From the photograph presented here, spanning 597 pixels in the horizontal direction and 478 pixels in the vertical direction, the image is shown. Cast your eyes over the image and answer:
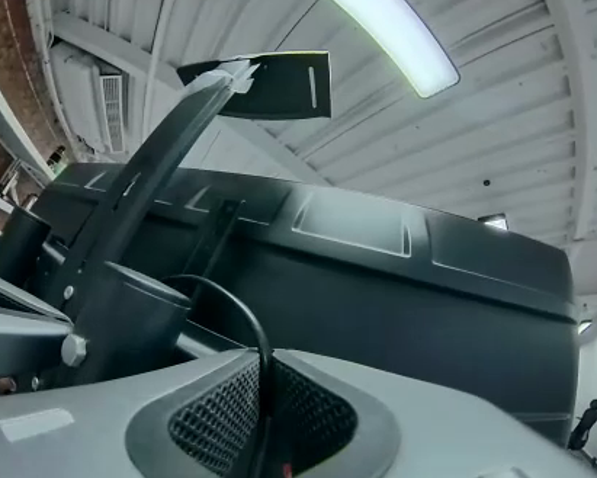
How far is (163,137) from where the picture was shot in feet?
0.59

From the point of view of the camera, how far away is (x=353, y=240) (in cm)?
24.2

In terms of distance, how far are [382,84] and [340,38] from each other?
14.22 inches

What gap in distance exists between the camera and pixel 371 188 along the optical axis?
1913 mm

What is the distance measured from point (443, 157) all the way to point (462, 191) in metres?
0.39

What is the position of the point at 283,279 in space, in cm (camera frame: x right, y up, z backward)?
(-1.4, -4.1, -21.5)

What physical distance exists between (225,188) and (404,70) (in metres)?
0.93

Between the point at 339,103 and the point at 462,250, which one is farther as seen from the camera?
the point at 339,103

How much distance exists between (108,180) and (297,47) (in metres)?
1.26

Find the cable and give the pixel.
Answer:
(243, 311)

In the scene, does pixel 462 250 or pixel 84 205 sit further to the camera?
pixel 84 205

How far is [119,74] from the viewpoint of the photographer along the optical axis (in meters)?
1.10

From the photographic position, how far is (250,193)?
0.30 meters

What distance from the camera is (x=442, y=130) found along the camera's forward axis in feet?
4.06

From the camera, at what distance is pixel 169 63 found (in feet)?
3.92

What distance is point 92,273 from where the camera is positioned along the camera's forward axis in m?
0.12

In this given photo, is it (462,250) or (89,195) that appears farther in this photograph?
(89,195)

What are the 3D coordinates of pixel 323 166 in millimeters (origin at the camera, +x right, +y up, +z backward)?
(223, 631, -1867)
